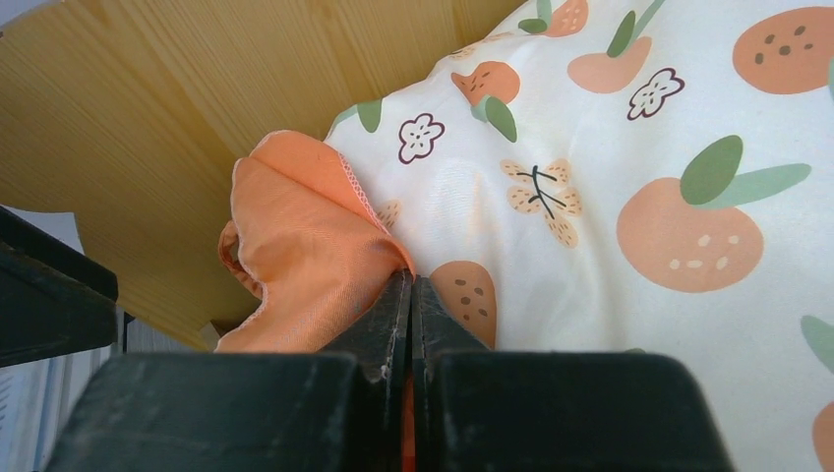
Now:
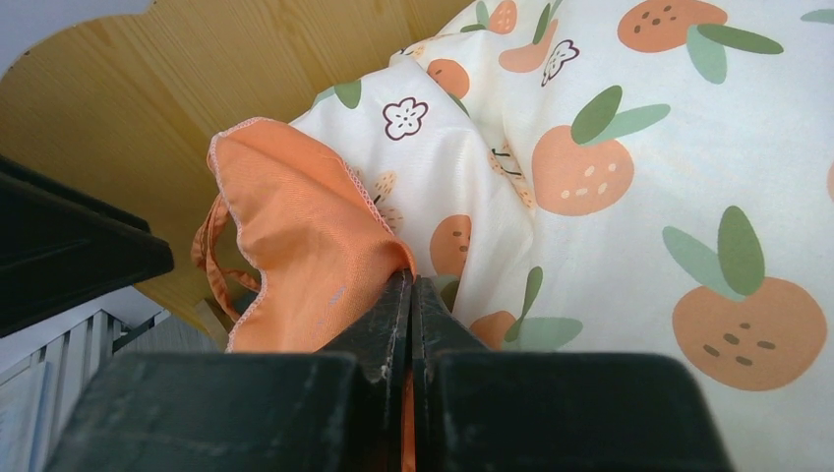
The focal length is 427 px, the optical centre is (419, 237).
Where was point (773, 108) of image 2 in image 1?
out of view
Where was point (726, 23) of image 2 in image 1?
out of view
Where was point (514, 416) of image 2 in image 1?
on the gripper
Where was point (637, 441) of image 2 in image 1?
on the gripper
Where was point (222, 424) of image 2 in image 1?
on the gripper
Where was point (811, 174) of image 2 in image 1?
out of view
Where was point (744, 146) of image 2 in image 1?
out of view
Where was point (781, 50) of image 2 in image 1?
out of view
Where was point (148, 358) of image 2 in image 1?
on the gripper
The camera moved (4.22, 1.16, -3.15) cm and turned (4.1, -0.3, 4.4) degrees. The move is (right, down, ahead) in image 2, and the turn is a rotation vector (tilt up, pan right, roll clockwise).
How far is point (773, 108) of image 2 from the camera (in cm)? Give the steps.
Match in image 1: out of view, so can't triangulate
Depth ≈ 13.7 cm
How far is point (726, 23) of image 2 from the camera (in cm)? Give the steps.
Match in image 1: out of view, so can't triangulate
Depth ≈ 15.8 cm
